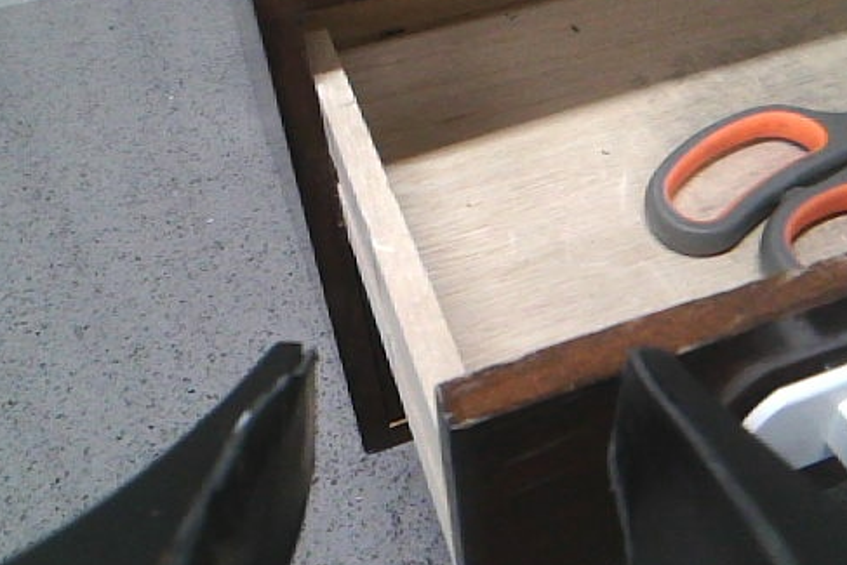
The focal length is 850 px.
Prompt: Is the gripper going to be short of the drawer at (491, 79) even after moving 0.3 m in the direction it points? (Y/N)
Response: N

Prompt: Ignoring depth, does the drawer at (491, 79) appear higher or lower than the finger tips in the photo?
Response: higher

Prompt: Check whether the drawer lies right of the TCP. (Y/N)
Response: Y

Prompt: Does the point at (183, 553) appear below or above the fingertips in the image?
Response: below

